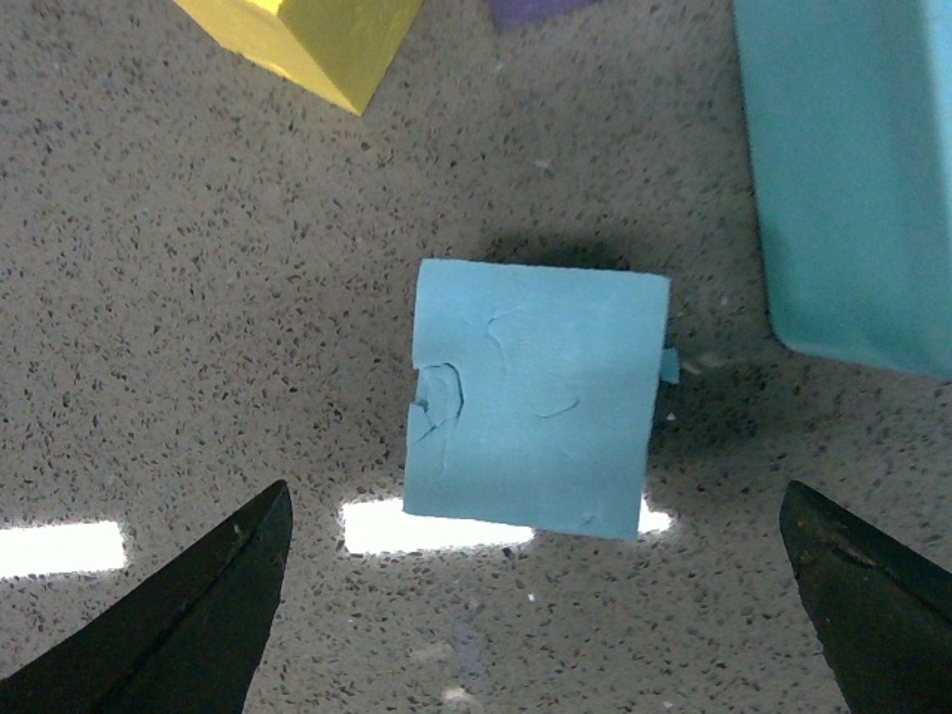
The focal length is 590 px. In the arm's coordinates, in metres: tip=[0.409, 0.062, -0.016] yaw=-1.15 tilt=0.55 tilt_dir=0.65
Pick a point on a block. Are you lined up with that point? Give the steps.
Block: at (537, 360)
Going straight down, the gripper lands at: (532, 465)
Error right in the picture ≈ 0.002 m
Error up in the picture ≈ 0.023 m
Picture right, in the arm's axes = (cos(yaw), sin(yaw)) = (cos(-1.15), sin(-1.15)) = (0.408, -0.913)
Picture up, in the arm's axes = (-sin(yaw), cos(yaw)) = (0.913, 0.408)
Move = error right × picture right + error up × picture up = 0.002 × (0.408, -0.913) + 0.023 × (0.913, 0.408) = (0.022, 0.008) m
Target = tip + move = (0.409, 0.062) + (0.022, 0.008) = (0.431, 0.070) m
Distance to move = √(0.022² + 0.008²) = 0.023 m
Lined up (within 0.02 m)? 0.023 ≥ 0.02, so no
